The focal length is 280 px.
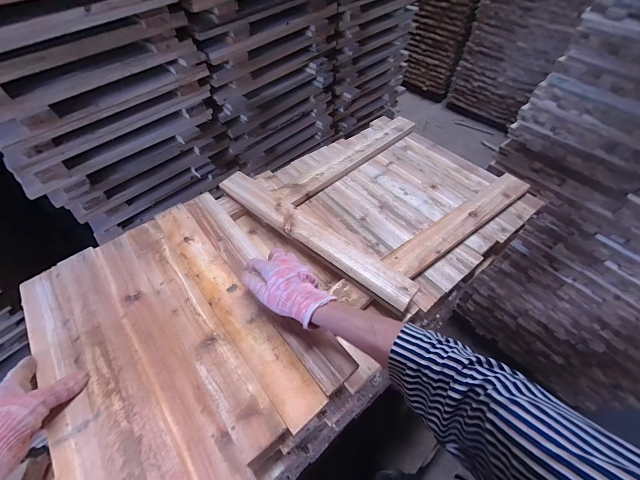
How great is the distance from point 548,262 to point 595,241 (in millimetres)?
181

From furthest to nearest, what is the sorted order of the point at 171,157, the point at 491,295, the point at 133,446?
the point at 491,295 → the point at 171,157 → the point at 133,446

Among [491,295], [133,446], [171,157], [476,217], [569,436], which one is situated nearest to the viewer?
[569,436]

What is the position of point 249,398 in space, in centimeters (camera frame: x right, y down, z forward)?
(-9.6, 21.8, 38.9)

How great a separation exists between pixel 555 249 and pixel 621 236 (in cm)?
19.5

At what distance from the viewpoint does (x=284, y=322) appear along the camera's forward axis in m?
0.454

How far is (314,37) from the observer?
98.3 cm

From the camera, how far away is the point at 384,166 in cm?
76.2

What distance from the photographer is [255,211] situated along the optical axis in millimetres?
618

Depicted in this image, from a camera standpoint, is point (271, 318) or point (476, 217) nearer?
point (271, 318)

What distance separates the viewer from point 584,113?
96.6 cm

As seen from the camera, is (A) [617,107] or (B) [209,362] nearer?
(B) [209,362]

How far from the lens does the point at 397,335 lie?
34.2cm

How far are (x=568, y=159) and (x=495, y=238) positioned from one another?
74.5 cm

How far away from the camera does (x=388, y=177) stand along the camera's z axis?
734mm

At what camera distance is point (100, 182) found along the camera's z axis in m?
0.772

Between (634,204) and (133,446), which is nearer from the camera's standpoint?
(133,446)

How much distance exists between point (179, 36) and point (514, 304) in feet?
5.692

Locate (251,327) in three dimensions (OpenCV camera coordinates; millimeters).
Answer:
(-108, 139, 451)

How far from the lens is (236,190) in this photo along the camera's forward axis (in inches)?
25.41

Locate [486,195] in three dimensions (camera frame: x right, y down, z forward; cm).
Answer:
(39.2, -10.6, 66.7)

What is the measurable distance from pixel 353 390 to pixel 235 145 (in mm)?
888

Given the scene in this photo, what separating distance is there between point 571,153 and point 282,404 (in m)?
1.273
